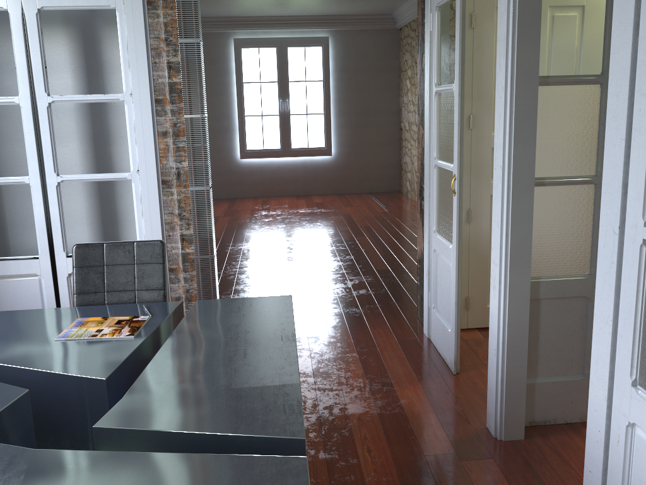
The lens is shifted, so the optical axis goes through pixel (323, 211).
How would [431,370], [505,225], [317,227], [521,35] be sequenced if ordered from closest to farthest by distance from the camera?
[521,35]
[505,225]
[431,370]
[317,227]

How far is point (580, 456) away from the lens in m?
2.41

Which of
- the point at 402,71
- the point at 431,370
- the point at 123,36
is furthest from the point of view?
the point at 402,71

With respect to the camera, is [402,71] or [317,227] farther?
[402,71]

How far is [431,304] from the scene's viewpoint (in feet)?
11.8

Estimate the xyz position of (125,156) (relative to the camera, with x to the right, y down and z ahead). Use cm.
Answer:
(-122, -33, 344)

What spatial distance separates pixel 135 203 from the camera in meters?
3.14

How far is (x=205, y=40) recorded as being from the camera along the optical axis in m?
9.25

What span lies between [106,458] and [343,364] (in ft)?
6.76

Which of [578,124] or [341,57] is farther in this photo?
[341,57]

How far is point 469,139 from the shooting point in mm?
3552

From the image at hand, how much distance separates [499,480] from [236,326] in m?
1.24

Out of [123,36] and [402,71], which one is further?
[402,71]

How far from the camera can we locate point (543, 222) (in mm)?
2483

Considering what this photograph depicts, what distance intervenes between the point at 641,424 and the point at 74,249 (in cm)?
233

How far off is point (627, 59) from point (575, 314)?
1452mm

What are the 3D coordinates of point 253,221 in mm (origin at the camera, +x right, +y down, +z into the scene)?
(-954, 147, 7642)

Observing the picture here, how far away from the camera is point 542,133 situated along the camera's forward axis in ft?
7.91

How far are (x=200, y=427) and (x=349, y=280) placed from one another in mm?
3455

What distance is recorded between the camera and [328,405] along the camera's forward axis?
2.88 m

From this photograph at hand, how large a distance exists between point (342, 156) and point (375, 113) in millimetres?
928

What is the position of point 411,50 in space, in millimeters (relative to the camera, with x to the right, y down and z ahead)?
(1392, -2517, 8775)

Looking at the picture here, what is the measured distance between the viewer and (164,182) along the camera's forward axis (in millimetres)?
3130
